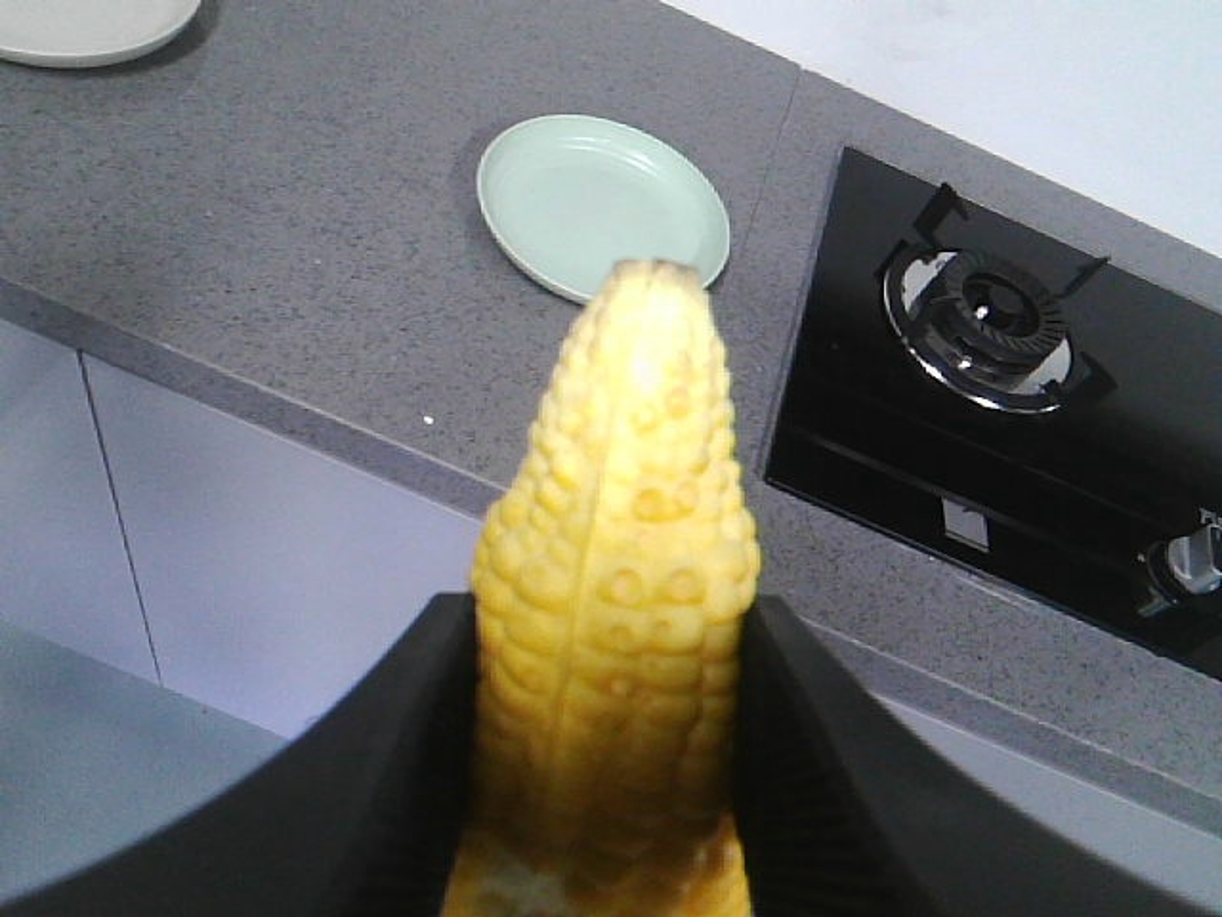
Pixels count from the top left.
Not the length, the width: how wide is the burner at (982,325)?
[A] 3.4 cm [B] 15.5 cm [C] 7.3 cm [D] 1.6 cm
[B] 15.5 cm
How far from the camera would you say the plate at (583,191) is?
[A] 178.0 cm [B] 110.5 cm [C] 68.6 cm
[C] 68.6 cm
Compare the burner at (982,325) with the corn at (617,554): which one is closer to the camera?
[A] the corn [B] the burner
[A] the corn
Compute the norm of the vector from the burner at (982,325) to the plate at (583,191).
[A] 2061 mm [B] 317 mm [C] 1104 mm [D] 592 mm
[B] 317 mm
